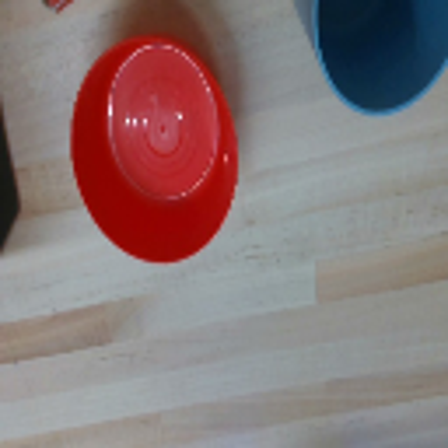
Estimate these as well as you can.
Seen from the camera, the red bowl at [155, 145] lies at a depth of 34.2 cm.
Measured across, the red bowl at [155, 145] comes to 11.9 cm.
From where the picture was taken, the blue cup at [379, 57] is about 27.1 cm away.
